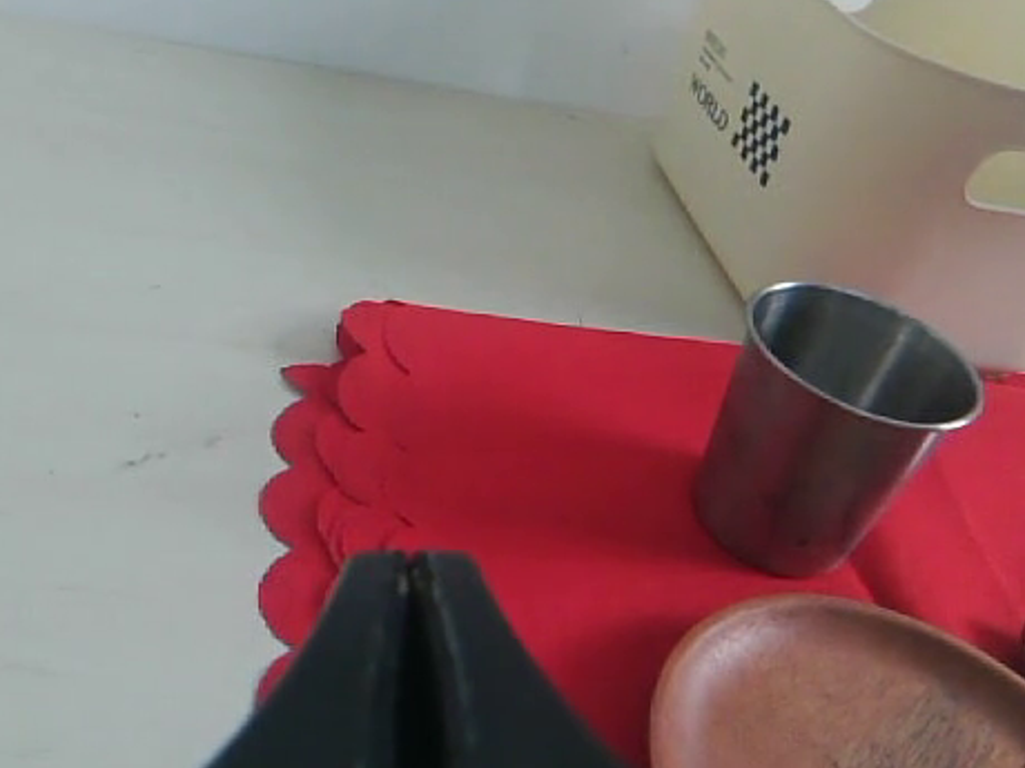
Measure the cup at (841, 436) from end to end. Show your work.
True size ≈ 9.6 cm
Endpoints: (801, 574), (881, 303)
Apparent size = sqrt((881 - 801)^2 + (574 - 303)^2) = 283 px
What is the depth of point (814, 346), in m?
0.380
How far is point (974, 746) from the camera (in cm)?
31.6
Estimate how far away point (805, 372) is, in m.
0.383
